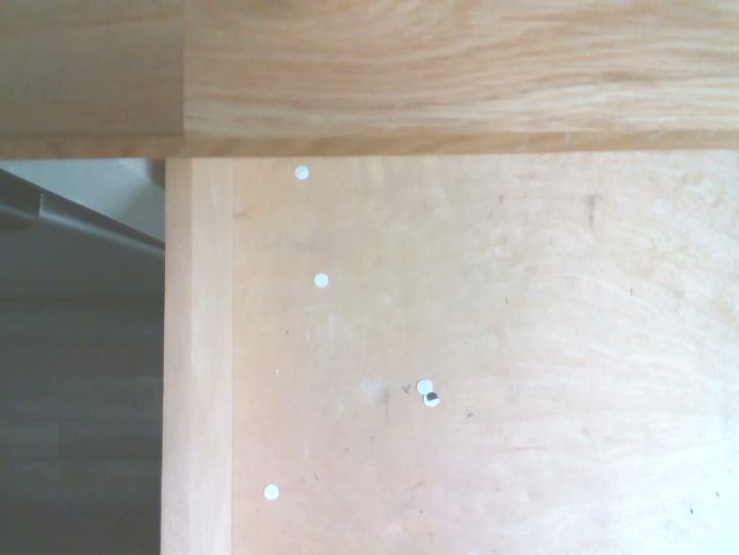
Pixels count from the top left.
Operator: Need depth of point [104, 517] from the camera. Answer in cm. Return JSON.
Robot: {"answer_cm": 106.5}
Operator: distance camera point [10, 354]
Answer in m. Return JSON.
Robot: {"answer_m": 1.079}
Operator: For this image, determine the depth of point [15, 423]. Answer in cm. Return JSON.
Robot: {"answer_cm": 107.2}
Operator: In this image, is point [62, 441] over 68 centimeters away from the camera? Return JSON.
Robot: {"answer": true}
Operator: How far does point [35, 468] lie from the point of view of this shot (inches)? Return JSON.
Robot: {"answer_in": 42.1}
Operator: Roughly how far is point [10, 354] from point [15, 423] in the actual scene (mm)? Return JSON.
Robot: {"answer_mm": 105}
